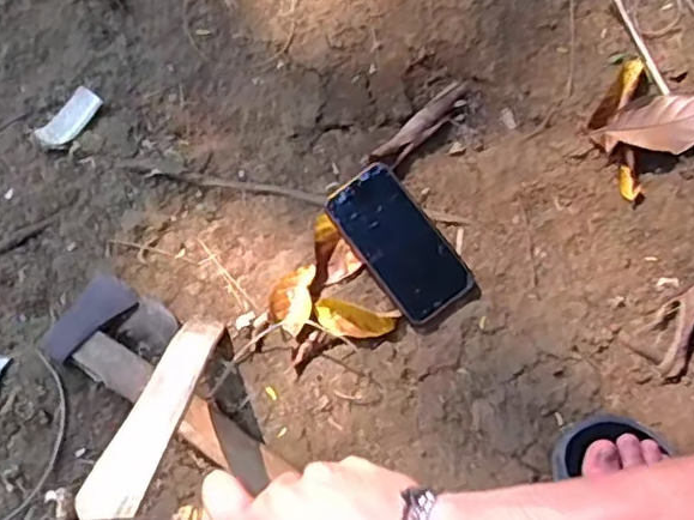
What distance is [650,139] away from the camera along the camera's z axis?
0.705 m

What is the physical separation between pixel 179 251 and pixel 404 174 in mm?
228

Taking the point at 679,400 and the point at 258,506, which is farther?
the point at 679,400

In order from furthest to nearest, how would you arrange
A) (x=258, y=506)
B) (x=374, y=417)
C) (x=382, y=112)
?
1. (x=382, y=112)
2. (x=374, y=417)
3. (x=258, y=506)

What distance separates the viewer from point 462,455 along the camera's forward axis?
2.109 feet

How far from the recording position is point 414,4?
0.758 m

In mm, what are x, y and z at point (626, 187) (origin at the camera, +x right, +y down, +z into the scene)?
(267, -69, 701)

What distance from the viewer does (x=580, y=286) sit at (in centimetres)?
68.4

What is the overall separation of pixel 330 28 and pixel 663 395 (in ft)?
1.576

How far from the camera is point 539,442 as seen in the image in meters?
0.643

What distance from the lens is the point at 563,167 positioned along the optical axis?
27.87 inches

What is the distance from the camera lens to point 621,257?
689 millimetres

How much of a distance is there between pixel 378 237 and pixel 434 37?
0.724 feet

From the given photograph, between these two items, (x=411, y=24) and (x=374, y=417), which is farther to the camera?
(x=411, y=24)

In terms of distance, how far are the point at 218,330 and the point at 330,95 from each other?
25.8 centimetres

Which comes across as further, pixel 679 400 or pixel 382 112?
pixel 382 112

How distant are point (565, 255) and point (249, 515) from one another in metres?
0.433

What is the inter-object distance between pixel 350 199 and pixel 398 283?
0.090 meters

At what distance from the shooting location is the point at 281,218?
2.318ft

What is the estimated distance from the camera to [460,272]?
68.2cm

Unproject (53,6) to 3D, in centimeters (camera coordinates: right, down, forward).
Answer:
(-31.1, -26.8, 78.1)

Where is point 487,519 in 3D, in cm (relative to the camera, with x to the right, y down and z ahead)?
(6.3, 11.7, 33.1)

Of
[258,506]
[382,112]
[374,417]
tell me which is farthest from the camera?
[382,112]
